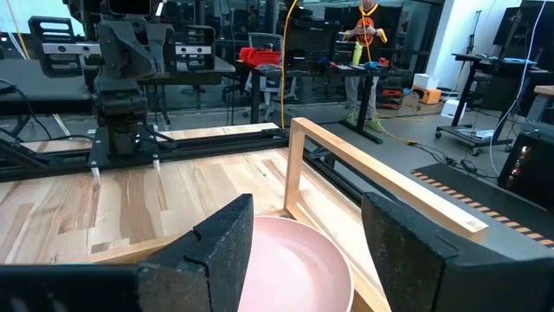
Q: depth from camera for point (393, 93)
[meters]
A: Approximately 4.49 m
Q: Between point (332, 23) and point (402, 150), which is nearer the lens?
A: Point (332, 23)
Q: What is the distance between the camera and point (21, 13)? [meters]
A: Approximately 2.11 m
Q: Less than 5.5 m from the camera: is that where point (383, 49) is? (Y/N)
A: Y
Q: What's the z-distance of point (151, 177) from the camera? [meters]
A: Approximately 0.54 m
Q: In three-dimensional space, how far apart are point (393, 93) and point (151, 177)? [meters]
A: Approximately 4.55 m
